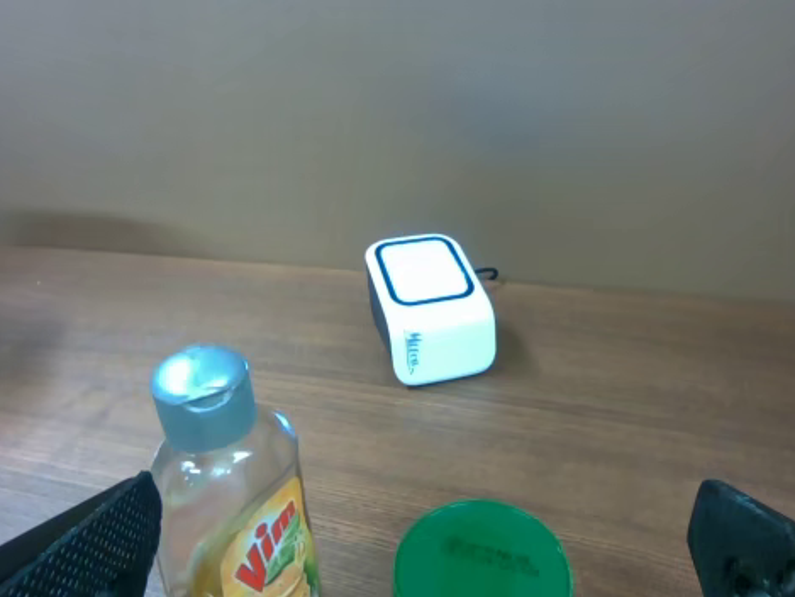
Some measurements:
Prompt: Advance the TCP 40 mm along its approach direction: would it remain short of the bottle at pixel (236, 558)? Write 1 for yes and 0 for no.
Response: 1

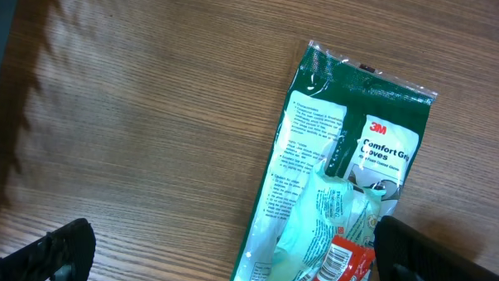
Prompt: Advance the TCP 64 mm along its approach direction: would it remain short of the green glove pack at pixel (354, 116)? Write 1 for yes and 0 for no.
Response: 1

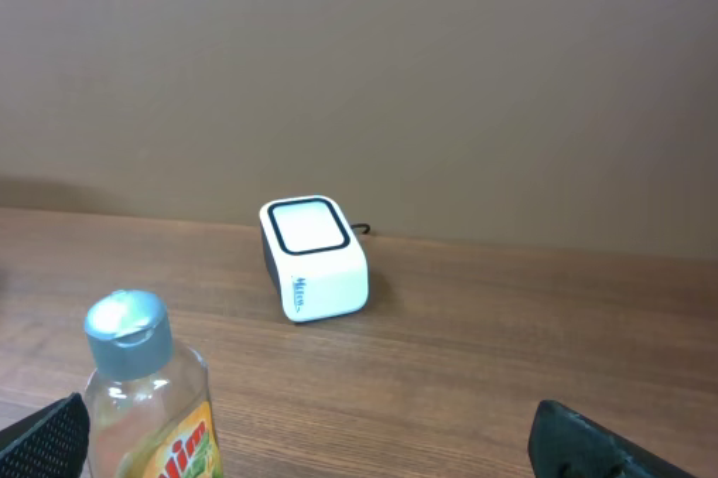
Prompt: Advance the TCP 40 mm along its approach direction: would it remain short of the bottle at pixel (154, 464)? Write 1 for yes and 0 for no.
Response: 1

